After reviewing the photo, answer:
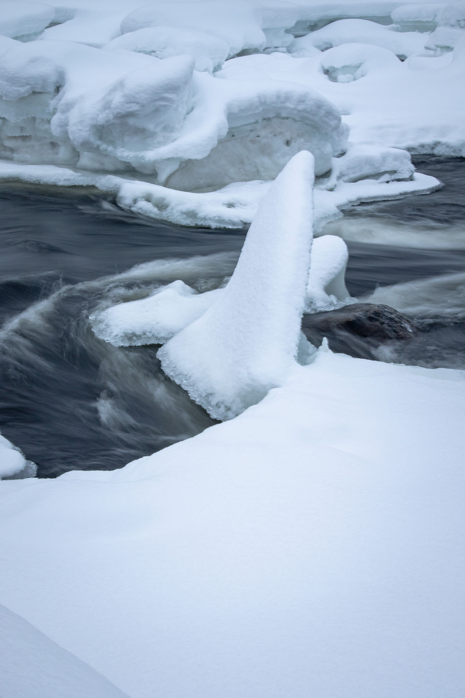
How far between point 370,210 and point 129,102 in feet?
12.0

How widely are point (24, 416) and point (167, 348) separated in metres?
0.98

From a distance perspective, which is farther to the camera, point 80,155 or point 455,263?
point 80,155

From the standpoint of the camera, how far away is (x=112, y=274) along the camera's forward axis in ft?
17.8

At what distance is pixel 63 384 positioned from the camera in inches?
139

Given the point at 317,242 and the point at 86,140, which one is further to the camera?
the point at 86,140

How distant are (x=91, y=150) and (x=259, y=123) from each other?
8.24ft

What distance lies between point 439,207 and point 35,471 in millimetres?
7223

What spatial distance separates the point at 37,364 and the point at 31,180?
219 inches

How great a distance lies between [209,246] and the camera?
251 inches

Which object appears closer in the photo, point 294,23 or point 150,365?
point 150,365

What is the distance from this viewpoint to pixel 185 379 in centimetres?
325

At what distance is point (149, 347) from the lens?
3.75m

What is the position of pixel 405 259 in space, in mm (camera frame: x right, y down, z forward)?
(2001, -1034, 6227)

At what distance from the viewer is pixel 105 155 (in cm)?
817

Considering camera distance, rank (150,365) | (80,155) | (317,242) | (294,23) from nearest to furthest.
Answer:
(150,365)
(317,242)
(80,155)
(294,23)

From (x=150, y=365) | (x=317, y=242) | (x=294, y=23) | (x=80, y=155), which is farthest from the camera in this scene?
(x=294, y=23)

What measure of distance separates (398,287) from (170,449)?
13.2 ft

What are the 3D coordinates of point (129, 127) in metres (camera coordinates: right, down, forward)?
(-1.43, -3.05, 7.44)

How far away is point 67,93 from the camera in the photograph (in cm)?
779

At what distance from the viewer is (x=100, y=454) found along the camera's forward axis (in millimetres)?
2805

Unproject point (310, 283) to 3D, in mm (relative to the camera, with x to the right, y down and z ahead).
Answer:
(625, -525, 4312)

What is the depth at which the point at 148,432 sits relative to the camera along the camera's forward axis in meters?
3.08
